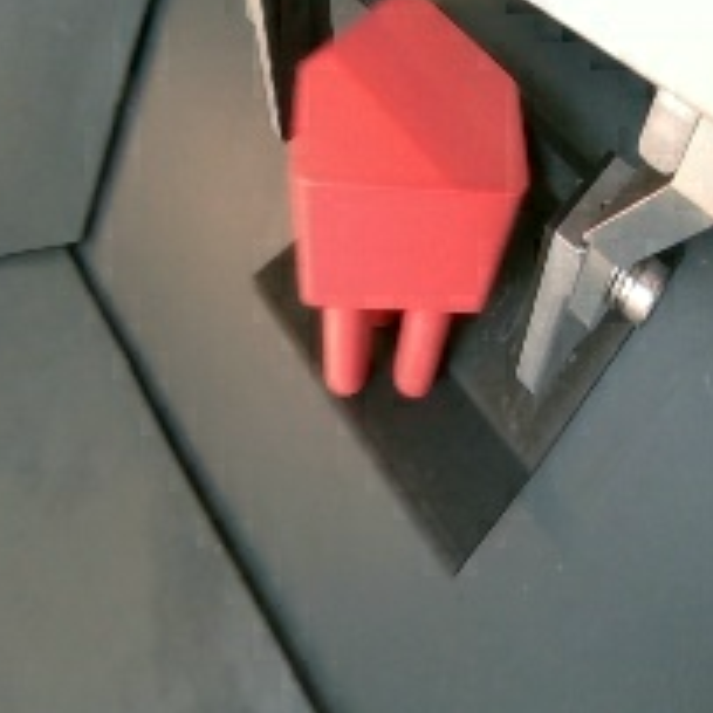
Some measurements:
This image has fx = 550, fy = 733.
> For this image, is the surface at (609,454) less than 10 inches away from the camera? Yes or no?
yes
> How far away from the viewer does the surface at (616,704) sit (inches)?
7.8 inches
> How far off is the surface at (275,96) from whoever took this picture (inches)?
5.9 inches
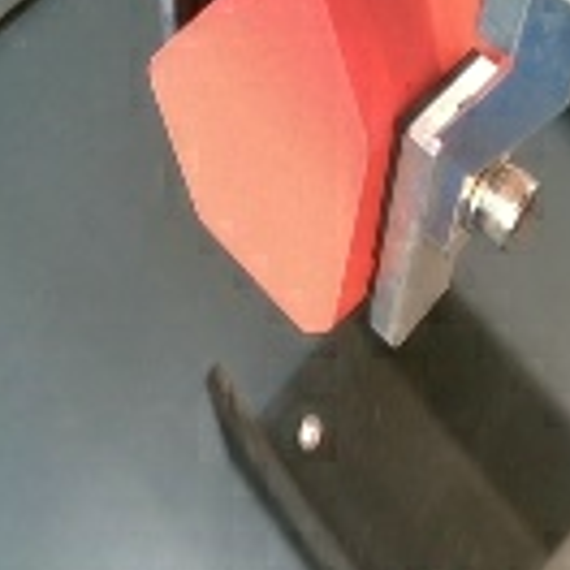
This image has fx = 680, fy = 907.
> For this image, is the surface at (256,209) less than 10 inches away from the camera? Yes or no?
yes
> How far away from the viewer does the surface at (395,153) sit (inches)?
4.6 inches
> How far off is the surface at (377,114) from whoever took this picture (inches)?
4.4 inches
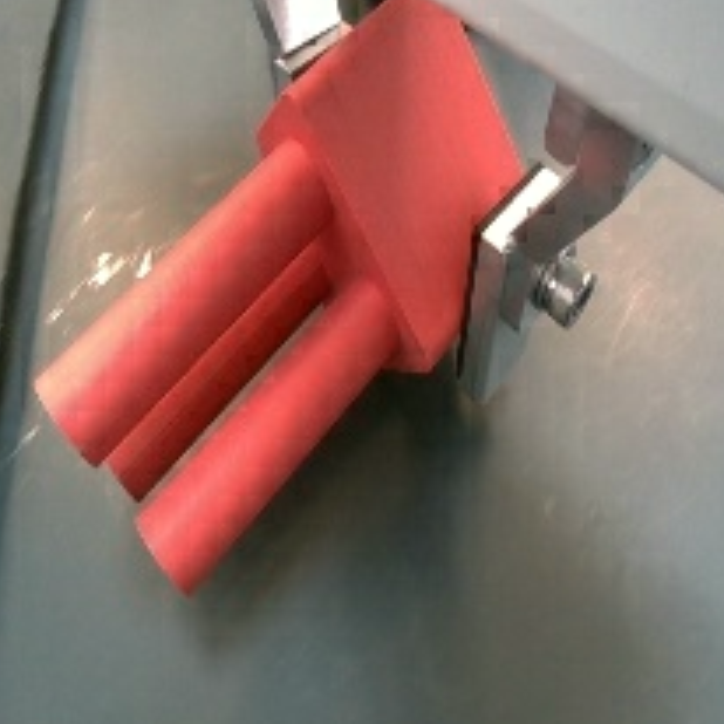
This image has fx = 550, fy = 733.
> For this image, is the surface at (205,539) less than 10 inches away from the camera? Yes or no?
yes
> How far away from the viewer does the surface at (219,117) sit (inches)?
8.5 inches
> How far off is the surface at (644,581) from whoever took this picture (inches)?
4.8 inches
